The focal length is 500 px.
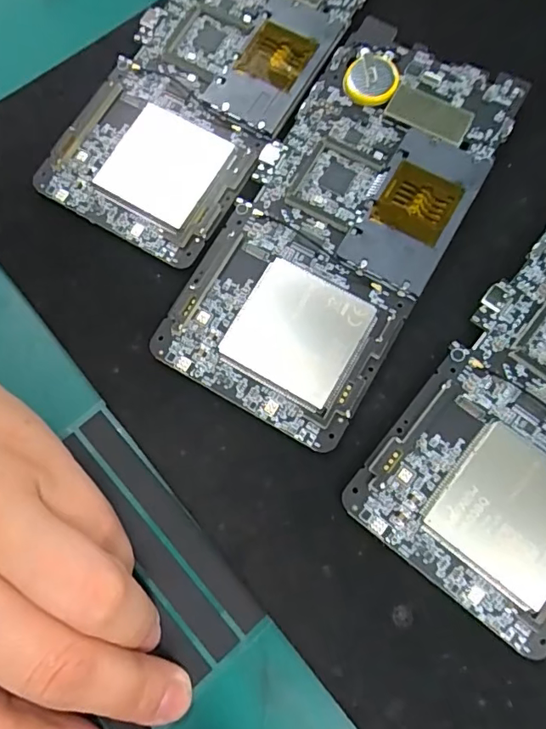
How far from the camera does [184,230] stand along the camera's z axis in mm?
182

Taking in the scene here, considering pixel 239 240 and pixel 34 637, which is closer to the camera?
pixel 34 637

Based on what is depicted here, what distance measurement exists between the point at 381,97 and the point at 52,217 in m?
0.131

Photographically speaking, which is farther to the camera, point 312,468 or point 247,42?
point 247,42

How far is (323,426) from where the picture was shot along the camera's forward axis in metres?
0.167

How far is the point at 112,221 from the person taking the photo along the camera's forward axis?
0.185 m

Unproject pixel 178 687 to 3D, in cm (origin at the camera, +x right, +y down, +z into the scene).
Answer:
(-2.9, 9.8, 15.3)

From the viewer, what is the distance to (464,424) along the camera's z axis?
165mm

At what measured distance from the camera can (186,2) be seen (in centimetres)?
20.1

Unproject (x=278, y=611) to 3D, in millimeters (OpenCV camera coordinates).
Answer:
(2, 78, 159)

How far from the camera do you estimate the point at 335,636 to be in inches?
6.16

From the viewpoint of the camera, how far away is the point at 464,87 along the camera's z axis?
188 millimetres

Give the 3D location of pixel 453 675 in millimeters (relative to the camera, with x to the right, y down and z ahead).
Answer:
(53, 93, 153)

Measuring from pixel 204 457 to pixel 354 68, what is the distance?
15.2 centimetres

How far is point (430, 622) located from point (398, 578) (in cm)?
1.5

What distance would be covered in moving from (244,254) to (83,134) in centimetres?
7.9

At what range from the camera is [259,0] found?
0.199 m

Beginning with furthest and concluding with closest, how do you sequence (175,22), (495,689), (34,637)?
(175,22), (495,689), (34,637)

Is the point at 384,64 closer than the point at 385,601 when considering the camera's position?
No

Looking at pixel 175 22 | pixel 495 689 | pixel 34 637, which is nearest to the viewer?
pixel 34 637

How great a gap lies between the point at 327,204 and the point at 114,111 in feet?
0.302

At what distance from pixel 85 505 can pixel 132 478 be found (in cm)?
3.7

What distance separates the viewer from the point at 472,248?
0.181 m
